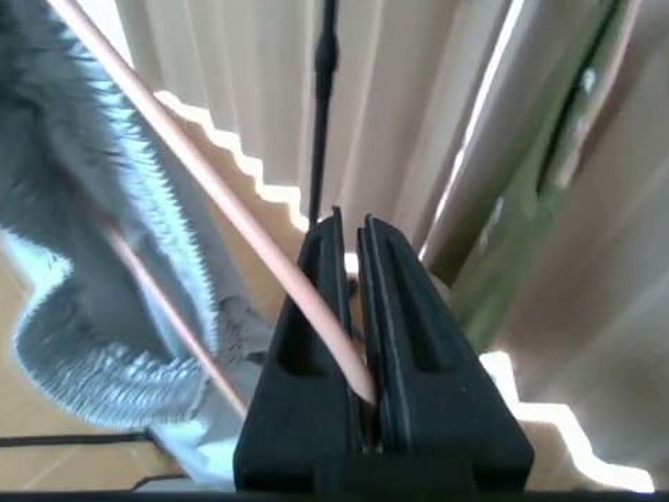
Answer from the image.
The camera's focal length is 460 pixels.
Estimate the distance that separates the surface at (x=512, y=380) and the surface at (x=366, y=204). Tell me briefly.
~21.3 inches
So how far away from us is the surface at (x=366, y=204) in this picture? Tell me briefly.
Depth: 43.2 inches.
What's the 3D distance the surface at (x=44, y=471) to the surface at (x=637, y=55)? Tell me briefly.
~52.5 inches
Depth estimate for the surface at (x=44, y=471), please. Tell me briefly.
40.3 inches or so.
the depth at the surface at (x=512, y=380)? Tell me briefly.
43.3 inches from the camera.
